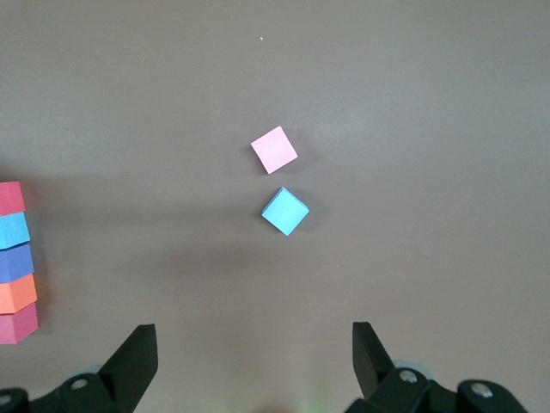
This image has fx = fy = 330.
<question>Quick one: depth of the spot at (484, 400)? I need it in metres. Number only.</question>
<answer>0.091</answer>
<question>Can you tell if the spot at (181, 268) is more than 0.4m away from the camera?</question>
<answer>Yep</answer>
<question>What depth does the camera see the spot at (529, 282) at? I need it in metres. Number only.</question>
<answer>0.658</answer>
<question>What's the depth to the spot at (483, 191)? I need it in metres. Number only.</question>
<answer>0.632</answer>
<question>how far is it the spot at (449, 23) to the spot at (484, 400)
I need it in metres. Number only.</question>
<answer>0.673</answer>
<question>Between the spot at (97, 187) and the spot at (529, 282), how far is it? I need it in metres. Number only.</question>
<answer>0.877</answer>
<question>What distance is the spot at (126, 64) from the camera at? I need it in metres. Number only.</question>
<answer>0.609</answer>
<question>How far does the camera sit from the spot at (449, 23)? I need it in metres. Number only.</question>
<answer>0.587</answer>
